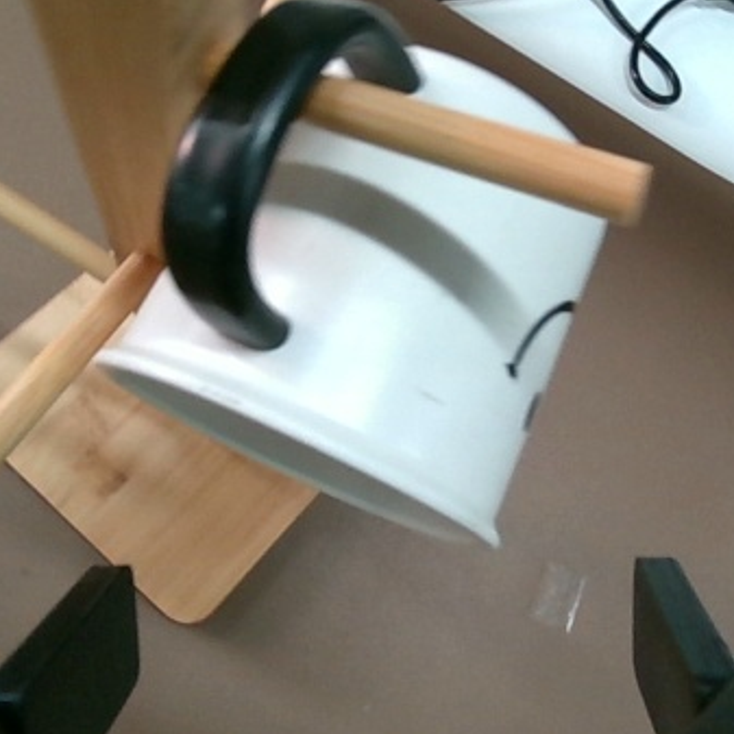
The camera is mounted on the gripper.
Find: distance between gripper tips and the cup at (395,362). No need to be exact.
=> Looks like 2 in.
